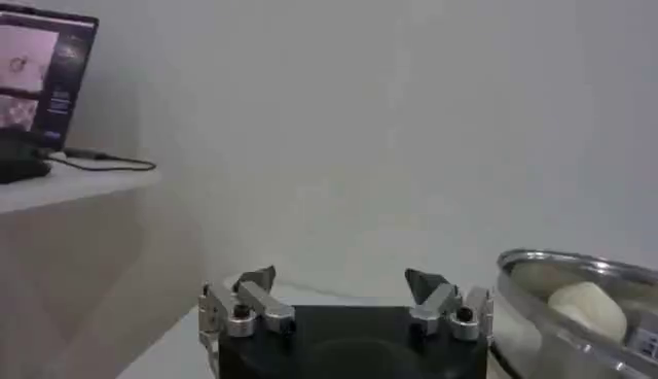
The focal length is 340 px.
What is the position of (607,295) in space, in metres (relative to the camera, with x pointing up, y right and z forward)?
(-0.119, 0.318, 0.383)

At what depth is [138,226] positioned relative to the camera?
2.507 feet

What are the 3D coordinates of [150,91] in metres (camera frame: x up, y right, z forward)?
(0.209, -0.374, 0.716)

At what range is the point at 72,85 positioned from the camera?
2.005 feet

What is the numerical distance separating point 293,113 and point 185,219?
13.14 inches

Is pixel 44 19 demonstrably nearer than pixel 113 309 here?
Yes

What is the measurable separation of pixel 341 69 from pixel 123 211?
57.7cm

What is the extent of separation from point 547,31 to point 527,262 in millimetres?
393

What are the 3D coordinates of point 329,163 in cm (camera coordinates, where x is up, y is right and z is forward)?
(5.2, 0.5, 65.9)

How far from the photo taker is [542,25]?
1.798ft

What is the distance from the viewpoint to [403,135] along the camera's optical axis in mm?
623

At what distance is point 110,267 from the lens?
793 mm

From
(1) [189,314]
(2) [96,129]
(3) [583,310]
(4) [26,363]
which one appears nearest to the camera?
(3) [583,310]

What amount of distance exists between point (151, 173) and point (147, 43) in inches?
12.21

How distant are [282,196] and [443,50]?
1.315 ft

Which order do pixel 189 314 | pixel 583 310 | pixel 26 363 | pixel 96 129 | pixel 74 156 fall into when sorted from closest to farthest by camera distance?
pixel 583 310 < pixel 189 314 < pixel 74 156 < pixel 96 129 < pixel 26 363

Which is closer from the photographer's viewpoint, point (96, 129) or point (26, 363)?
point (96, 129)

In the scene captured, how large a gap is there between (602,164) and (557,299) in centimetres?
30.5

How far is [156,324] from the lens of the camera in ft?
2.612

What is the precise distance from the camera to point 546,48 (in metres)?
0.552

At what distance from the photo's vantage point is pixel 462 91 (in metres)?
0.590

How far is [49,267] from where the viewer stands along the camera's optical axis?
82.5 cm

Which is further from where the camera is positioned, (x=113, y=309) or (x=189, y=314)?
(x=113, y=309)
